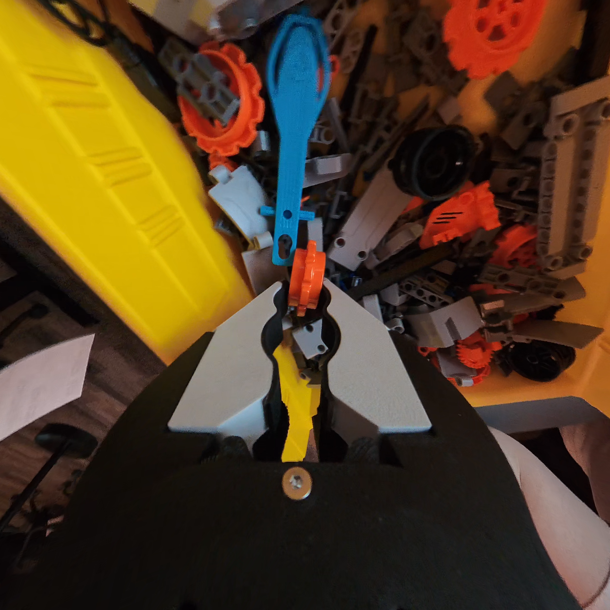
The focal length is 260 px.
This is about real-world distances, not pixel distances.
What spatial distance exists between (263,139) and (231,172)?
24 millimetres

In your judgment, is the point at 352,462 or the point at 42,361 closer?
the point at 352,462

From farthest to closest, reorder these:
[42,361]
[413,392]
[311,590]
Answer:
[42,361]
[413,392]
[311,590]

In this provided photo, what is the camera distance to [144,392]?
7.3cm

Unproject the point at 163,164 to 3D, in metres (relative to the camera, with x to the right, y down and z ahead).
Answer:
(-0.062, -0.062, 0.113)

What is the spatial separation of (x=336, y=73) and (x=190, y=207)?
9.1 centimetres

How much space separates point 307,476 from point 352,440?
2.3 cm

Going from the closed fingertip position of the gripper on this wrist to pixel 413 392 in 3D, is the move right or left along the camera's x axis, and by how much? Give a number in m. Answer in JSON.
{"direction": "right", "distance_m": 0.031}

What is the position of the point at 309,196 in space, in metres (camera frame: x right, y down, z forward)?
(0.003, -0.061, 0.144)

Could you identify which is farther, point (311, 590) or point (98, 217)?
point (98, 217)

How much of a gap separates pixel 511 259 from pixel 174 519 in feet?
0.644

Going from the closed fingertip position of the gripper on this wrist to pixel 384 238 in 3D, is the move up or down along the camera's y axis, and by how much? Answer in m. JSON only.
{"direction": "up", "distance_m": 0.026}

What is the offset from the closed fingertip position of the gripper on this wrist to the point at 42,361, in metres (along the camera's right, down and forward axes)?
(-0.867, 0.202, 0.694)

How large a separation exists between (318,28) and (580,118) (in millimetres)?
119

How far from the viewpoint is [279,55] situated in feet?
0.344

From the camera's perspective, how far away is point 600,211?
0.412ft

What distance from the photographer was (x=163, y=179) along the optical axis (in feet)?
0.363

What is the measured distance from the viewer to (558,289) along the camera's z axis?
0.486 ft

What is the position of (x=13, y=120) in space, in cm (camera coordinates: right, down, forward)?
(-7.6, -4.8, 6.7)

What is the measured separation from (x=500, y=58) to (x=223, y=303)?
16.2 centimetres

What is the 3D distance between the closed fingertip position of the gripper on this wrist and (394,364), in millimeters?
84

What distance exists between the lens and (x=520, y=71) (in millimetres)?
118

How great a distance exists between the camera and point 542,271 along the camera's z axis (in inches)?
5.64

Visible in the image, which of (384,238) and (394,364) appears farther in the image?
(384,238)

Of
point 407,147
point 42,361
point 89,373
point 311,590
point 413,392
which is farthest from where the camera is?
point 89,373

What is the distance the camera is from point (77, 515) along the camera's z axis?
4.9 cm

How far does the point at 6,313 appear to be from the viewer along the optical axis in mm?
1165
